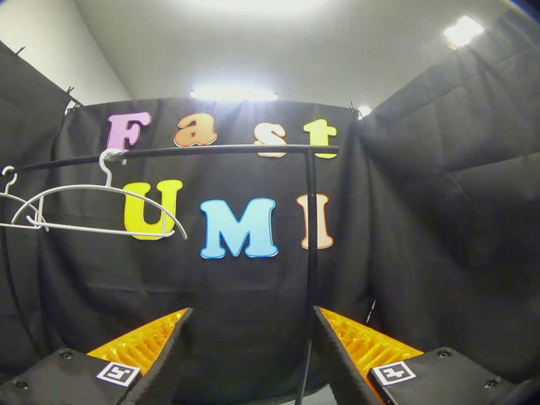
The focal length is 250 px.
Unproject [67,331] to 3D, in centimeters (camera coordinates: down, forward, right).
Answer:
(65.6, 64.2, -90.1)

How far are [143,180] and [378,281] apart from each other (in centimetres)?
119.7

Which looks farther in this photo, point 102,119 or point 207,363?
point 102,119

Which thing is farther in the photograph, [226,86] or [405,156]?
[226,86]

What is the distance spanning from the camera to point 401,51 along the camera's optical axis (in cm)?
184.2

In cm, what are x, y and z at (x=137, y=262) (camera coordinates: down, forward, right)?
(27.8, 85.7, -54.3)

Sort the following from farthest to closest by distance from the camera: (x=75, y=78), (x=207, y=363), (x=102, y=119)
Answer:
(x=75, y=78)
(x=102, y=119)
(x=207, y=363)

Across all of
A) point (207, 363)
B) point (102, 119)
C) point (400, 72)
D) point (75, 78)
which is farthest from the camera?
point (400, 72)

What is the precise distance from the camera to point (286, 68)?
2343 millimetres

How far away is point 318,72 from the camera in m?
2.379

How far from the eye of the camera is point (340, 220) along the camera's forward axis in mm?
1108

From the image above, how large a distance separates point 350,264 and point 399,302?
0.311 m

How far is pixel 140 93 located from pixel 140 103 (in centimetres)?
195.0

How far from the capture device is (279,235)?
105.3 centimetres

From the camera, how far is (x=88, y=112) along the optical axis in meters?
1.080

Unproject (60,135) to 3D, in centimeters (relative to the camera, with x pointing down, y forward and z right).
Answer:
(-46.5, 96.5, -121.7)

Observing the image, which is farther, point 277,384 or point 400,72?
point 400,72

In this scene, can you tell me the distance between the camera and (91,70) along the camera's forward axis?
5.423 feet

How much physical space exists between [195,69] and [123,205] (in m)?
2.213

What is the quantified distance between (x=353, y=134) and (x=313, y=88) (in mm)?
1805

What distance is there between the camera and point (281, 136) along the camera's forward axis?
1.237 m

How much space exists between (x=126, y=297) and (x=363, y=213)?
112.6 centimetres

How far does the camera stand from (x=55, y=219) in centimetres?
79.0
